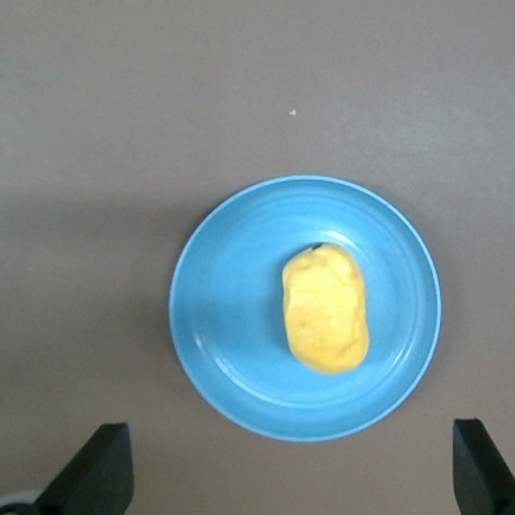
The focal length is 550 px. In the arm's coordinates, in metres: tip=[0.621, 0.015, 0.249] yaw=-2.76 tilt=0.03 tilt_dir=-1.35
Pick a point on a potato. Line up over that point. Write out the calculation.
Potato: at (326, 307)
Spot straight below the gripper: (308, 296)
Gap right in the image ≈ 0.011 m
Gap up in the image ≈ -0.008 m
Image right, in the arm's axes = (cos(yaw), sin(yaw)) = (cos(-2.76), sin(-2.76)) = (-0.928, -0.372)
Image up, in the arm's axes = (-sin(yaw), cos(yaw)) = (0.372, -0.928)
Move = gap right × image right + gap up × image up = 0.011 × (-0.928, -0.372) + (-0.008) × (0.372, -0.928) = (-0.013, 0.003) m
New position = tip + move = (0.621, 0.015) + (-0.013, 0.003) = (0.608, 0.018) m
Distance to move = √((-0.013)² + 0.003²) = 0.013 m
Lined up to begin with (within 0.02 m)? 0.013 < 0.02, so yes
